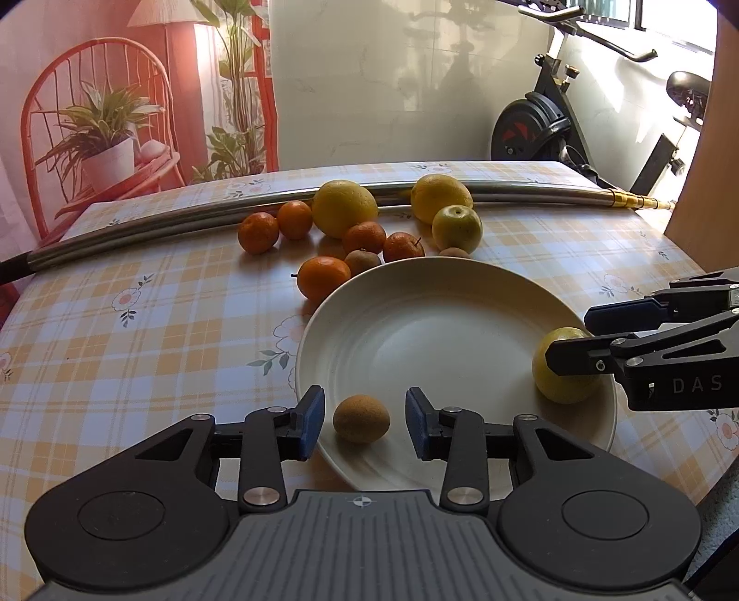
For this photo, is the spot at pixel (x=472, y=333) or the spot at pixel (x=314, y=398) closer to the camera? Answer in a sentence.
When the spot at pixel (x=472, y=333) and the spot at pixel (x=314, y=398) are compared by distance to the camera, the closer is the spot at pixel (x=314, y=398).
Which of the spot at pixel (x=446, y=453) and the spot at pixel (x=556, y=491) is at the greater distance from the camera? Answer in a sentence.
For the spot at pixel (x=446, y=453) versus the spot at pixel (x=556, y=491), the deeper object is the spot at pixel (x=446, y=453).
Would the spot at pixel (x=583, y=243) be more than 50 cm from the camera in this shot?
No.
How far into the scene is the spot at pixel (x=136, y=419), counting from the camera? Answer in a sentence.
The depth of the spot at pixel (x=136, y=419) is 18.0 cm.
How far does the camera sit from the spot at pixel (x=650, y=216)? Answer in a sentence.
The spot at pixel (x=650, y=216) has a depth from the camera of 43.1 cm.
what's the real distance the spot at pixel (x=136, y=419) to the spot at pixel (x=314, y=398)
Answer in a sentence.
The vector from the spot at pixel (x=136, y=419) to the spot at pixel (x=314, y=398) has a length of 14.4 cm.
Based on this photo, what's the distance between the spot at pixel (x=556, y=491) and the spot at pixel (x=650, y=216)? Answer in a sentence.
The distance of the spot at pixel (x=556, y=491) from the spot at pixel (x=650, y=216) is about 62.9 cm.
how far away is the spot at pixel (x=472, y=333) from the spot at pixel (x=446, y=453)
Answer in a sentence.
A string stretched from the spot at pixel (x=446, y=453) to the spot at pixel (x=472, y=333) would measure 14.9 cm.
